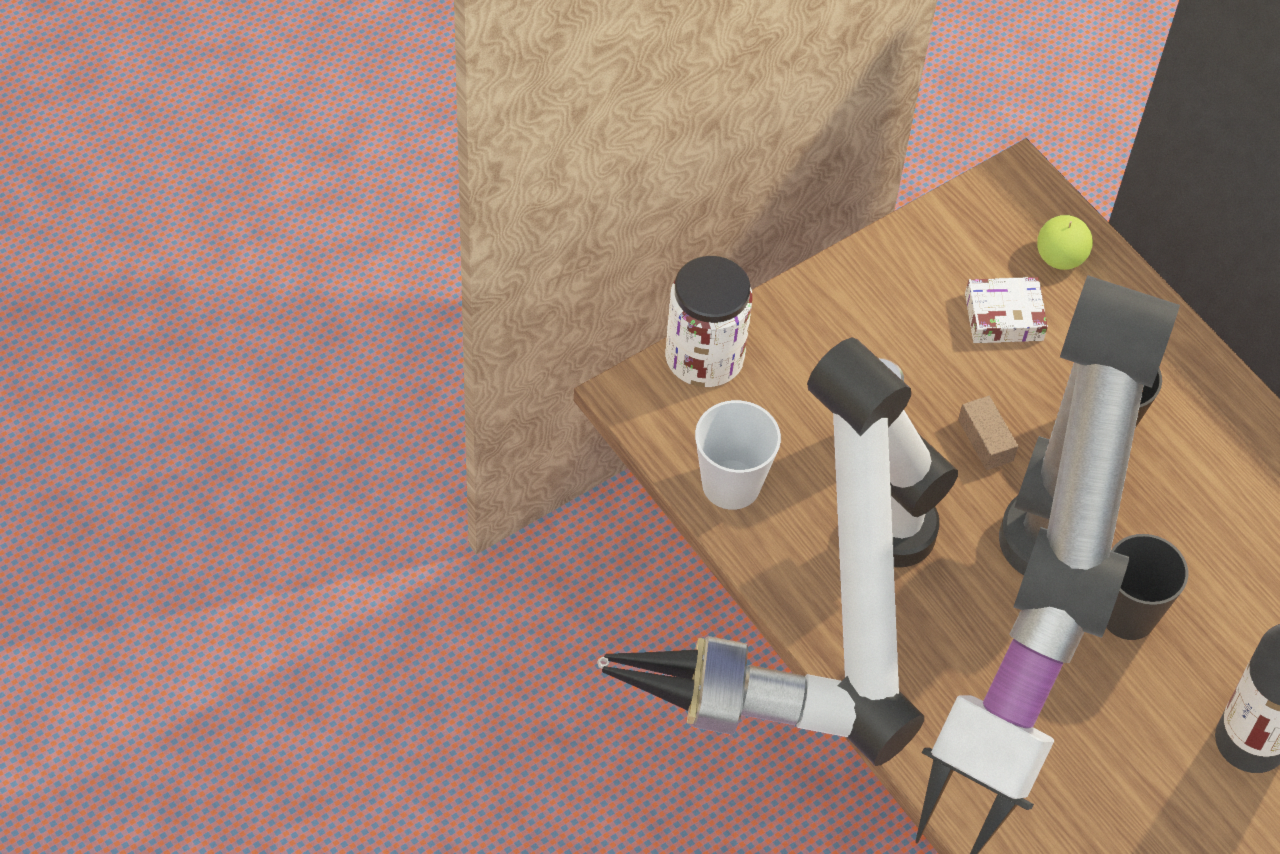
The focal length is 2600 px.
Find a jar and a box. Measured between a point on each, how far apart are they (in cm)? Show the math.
Jar: at (708, 321), depth ≈ 281.2 cm
Box: at (988, 432), depth ≈ 286.3 cm
Difference across the image ≈ 33.2 cm
Depth difference = 286.3 − 281.2 = 5.1 cm
Total distance = √(difference across the image² + depth difference²) = √(33.2² + 5.1²) = 33.6 cm
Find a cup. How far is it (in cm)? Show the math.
Pixel: (1146, 585)
Edge pixels: (1144, 636), (1151, 535)
Apparent size = √((1151 − 1144)² + (636 − 535)²) = 101 px
Physical size ≈ 10.8 cm
Depth = focal length × physical size ÷ apparent size = 2600 × 10.8 ÷ 101 = 278.0 cm
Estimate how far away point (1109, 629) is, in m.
2.768
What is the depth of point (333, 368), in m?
3.694
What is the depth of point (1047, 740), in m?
2.447
